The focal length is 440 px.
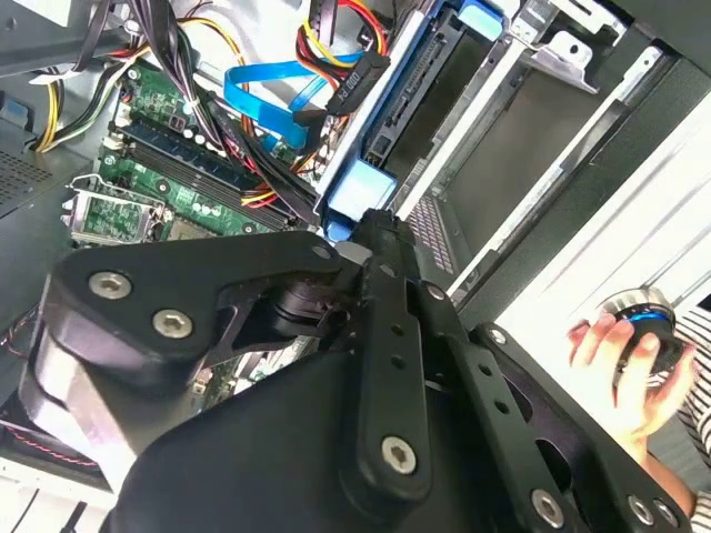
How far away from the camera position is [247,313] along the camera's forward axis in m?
0.100

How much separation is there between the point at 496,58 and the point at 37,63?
211 millimetres

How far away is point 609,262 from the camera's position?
0.399 m

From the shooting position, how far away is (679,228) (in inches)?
14.93

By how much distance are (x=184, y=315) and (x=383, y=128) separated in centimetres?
14.2

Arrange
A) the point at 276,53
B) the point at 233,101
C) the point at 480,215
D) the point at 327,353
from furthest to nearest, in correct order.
1. the point at 276,53
2. the point at 480,215
3. the point at 233,101
4. the point at 327,353

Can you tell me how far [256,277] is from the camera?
9.1 cm

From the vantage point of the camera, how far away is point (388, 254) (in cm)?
12.9

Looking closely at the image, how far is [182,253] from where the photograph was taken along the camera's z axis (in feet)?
0.282

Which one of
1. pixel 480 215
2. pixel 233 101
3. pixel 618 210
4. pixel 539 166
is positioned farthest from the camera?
pixel 618 210

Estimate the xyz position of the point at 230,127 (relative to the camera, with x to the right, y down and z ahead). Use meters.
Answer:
(-0.076, -0.085, 0.272)

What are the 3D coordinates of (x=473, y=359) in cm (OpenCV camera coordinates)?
(2.6, 2.1, 9.5)

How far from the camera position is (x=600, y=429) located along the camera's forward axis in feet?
0.317

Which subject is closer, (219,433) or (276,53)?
(219,433)

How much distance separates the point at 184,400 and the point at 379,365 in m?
0.033

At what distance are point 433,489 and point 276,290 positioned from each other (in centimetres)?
5.5

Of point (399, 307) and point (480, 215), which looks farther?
point (480, 215)

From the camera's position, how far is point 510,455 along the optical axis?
72 mm

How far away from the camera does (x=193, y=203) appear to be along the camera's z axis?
1.169 ft

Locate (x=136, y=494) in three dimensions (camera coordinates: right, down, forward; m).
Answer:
(-0.025, 0.027, 0.050)

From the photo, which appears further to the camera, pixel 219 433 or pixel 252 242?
pixel 252 242

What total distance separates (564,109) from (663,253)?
0.251 m

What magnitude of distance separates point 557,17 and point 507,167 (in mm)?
108
